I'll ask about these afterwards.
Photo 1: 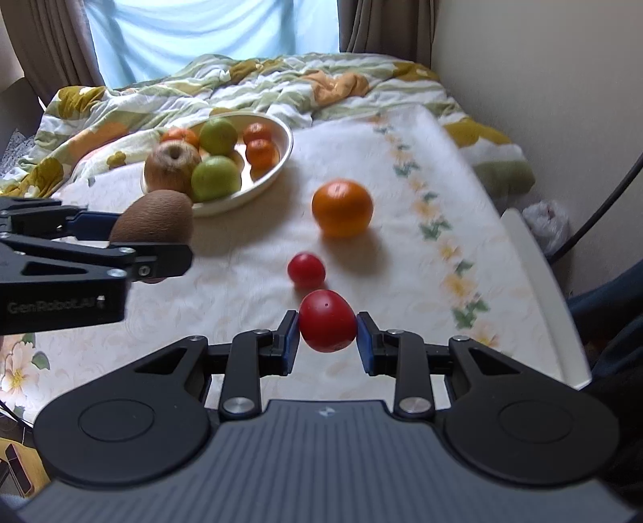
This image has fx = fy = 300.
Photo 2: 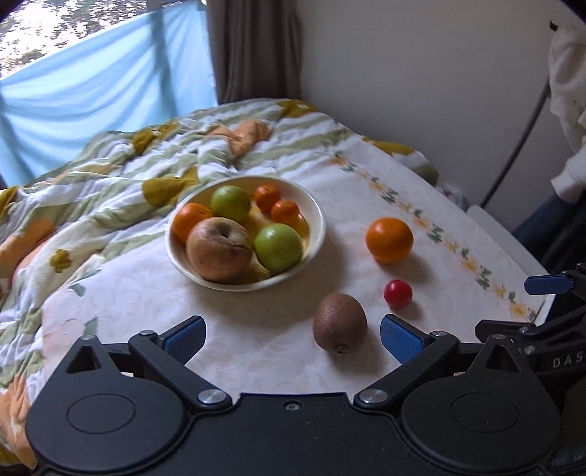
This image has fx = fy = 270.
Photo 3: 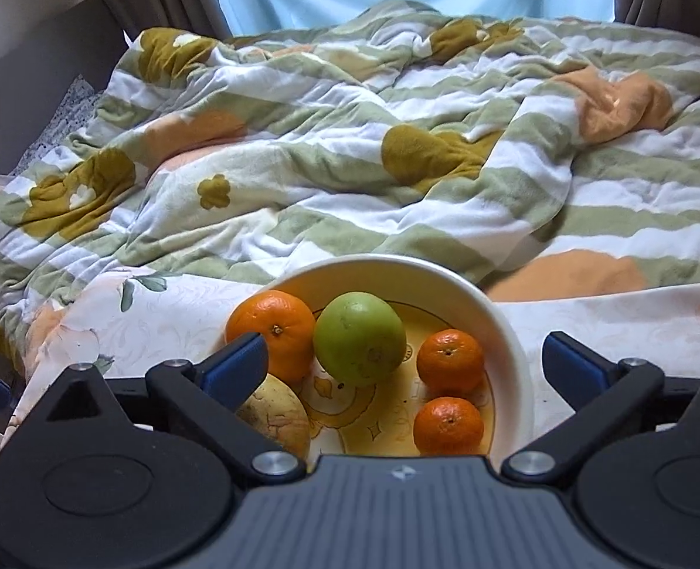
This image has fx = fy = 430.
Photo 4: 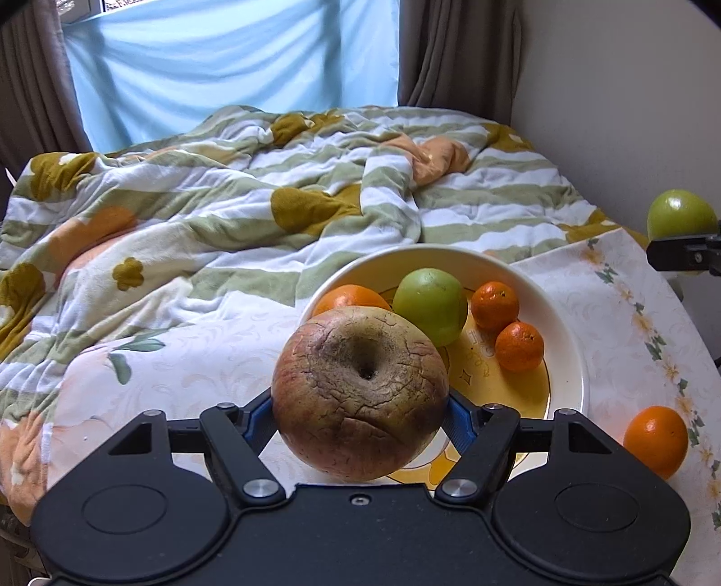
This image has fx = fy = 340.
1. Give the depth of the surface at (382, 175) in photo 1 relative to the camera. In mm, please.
Maybe 348 mm.
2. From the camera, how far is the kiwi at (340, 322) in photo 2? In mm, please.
Roughly 235 mm from the viewpoint.
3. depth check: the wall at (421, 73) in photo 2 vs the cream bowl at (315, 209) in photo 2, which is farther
I'd go with the wall.
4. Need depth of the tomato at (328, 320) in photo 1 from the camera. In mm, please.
Depth: 131 mm.
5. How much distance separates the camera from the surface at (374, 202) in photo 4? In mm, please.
Around 552 mm.
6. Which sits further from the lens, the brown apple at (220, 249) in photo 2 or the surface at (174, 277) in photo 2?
Probably the surface at (174, 277) in photo 2.
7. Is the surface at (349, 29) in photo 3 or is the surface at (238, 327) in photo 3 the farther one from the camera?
The surface at (349, 29) in photo 3 is further.
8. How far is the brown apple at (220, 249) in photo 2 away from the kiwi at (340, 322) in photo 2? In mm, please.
Looks like 129 mm.
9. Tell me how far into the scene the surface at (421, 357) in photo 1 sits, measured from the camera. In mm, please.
Close to 82 mm.
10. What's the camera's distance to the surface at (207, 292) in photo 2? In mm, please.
About 297 mm from the camera.
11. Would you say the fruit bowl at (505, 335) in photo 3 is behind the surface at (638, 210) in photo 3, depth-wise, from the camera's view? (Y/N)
N.
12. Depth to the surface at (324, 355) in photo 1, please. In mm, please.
Depth: 222 mm.
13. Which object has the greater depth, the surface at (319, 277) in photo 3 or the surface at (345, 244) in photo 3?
That's the surface at (345, 244) in photo 3.
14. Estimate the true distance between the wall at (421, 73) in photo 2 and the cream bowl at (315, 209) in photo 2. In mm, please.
775 mm
